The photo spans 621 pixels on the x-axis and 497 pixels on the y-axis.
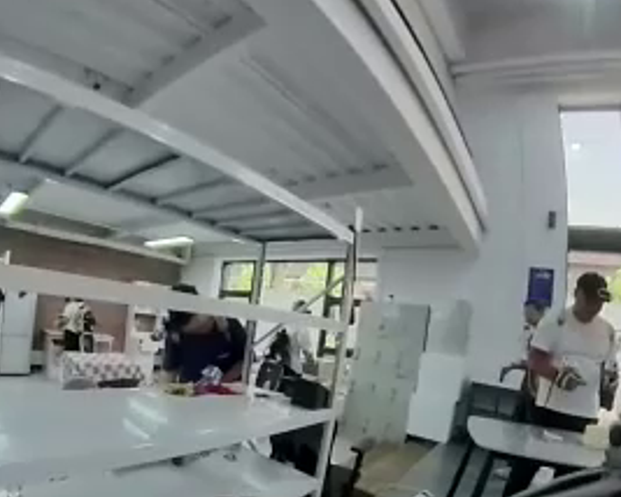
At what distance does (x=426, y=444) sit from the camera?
11.852 ft

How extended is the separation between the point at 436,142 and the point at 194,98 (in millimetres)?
1758

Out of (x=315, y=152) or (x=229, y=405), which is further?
(x=315, y=152)

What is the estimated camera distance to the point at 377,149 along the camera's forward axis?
305.8 cm

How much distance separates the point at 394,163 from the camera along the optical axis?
3270 millimetres

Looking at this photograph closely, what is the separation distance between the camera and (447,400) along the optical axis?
3.772 m

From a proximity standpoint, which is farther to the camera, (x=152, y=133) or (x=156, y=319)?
(x=156, y=319)

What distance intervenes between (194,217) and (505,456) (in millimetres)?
1755

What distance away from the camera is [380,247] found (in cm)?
508.0

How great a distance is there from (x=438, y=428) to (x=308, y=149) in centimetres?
331.0

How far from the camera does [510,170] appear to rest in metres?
4.350

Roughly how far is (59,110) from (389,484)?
3.010m

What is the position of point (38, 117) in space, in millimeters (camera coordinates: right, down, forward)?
(-686, -388, 752)

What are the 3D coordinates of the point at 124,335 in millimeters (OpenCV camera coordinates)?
(-3251, 1461, 5426)

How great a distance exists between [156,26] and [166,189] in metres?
1.123

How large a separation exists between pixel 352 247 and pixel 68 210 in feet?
12.198

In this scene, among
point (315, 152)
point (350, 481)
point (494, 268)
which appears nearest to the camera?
point (350, 481)

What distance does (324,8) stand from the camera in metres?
1.392

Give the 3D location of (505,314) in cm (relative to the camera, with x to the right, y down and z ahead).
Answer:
(232.8, 69.3, 399.7)

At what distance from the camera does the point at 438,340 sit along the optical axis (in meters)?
4.250

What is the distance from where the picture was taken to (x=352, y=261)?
1738mm

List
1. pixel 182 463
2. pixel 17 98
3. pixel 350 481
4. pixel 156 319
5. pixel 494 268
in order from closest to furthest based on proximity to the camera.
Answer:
pixel 17 98, pixel 182 463, pixel 350 481, pixel 494 268, pixel 156 319

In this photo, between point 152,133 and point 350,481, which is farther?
point 350,481
